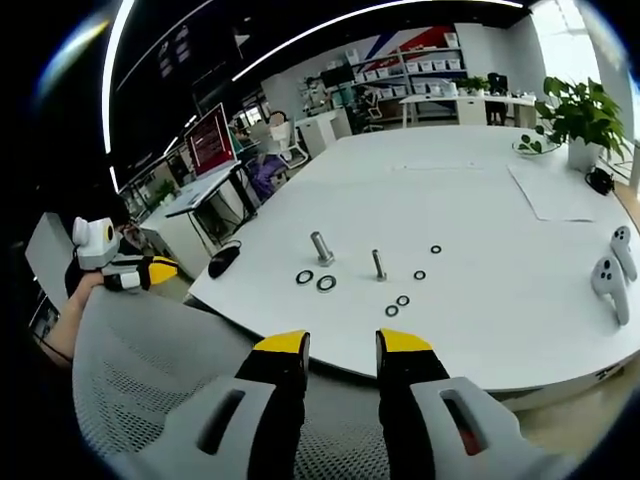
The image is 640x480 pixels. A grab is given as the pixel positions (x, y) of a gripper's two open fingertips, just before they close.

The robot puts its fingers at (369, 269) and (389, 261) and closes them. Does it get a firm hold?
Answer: Yes

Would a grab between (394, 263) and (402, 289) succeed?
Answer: No

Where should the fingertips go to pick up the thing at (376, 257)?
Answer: [[365, 269], [392, 259]]

